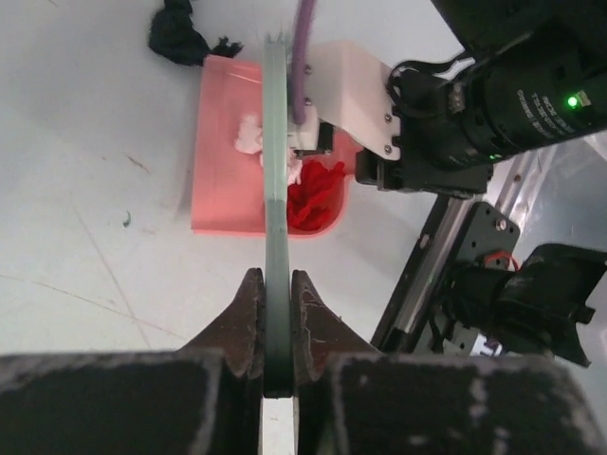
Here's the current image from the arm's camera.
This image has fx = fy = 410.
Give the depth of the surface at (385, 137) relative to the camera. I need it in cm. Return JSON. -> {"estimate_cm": 25.0}
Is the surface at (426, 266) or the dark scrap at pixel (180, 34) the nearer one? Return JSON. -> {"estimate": "dark scrap at pixel (180, 34)"}
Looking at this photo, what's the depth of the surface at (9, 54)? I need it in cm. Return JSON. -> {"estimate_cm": 28.5}
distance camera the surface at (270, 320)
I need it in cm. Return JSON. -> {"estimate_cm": 9.6}
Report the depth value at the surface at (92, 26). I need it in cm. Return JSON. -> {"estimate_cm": 30.6}
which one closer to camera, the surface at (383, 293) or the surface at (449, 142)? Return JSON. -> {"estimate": "surface at (449, 142)"}
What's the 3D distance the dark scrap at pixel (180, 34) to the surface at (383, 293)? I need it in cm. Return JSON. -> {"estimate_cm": 29.5}
